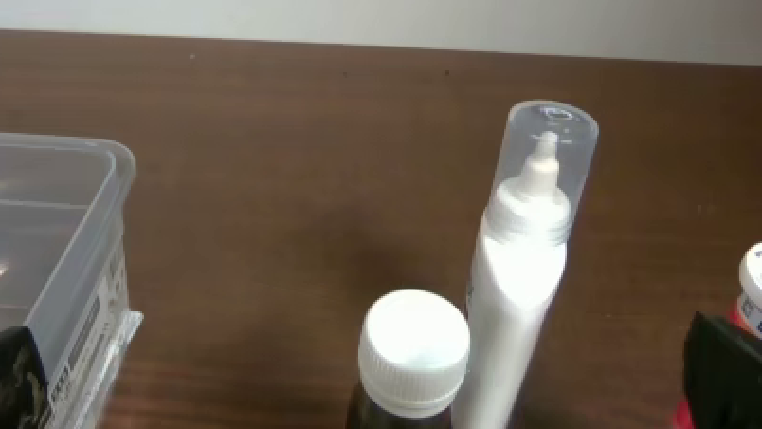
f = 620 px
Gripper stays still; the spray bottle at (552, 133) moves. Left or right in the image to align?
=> left
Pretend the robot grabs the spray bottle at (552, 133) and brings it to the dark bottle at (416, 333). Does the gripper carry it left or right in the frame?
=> left
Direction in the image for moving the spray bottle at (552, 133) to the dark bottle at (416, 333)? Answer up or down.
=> down
